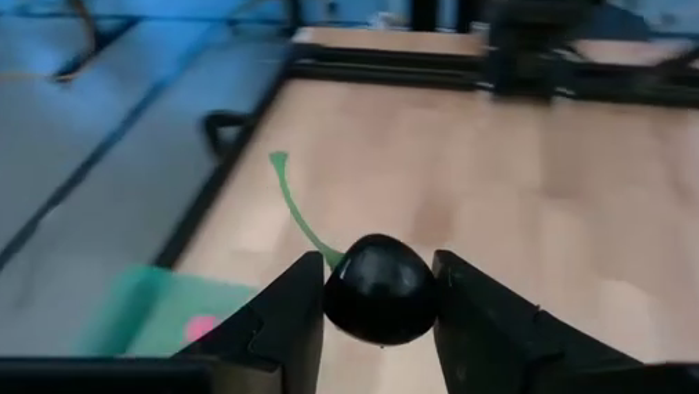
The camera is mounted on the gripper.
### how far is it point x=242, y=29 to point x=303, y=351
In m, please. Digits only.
3.25

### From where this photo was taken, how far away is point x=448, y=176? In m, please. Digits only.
0.56

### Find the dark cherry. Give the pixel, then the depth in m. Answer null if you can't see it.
x=377, y=288, 0.10 metres

